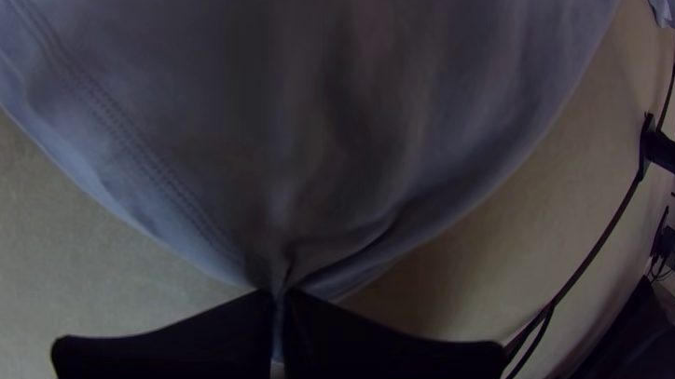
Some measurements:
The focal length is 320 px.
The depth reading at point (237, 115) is 8.5cm.
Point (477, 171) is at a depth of 12.0cm.
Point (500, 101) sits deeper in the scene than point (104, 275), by 2.6cm.
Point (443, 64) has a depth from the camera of 10.1cm.
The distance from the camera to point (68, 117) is 6.5cm.
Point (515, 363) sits 21.3cm from the camera.
